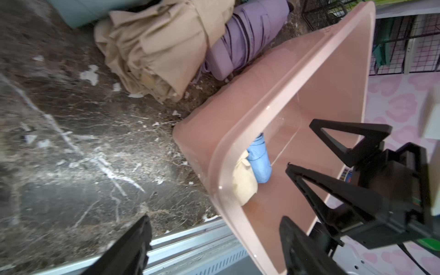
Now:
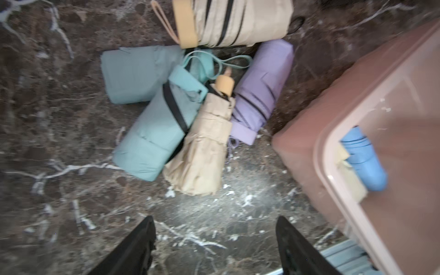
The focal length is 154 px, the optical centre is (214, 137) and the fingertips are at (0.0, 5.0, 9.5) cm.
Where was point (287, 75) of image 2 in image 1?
[278, 30]
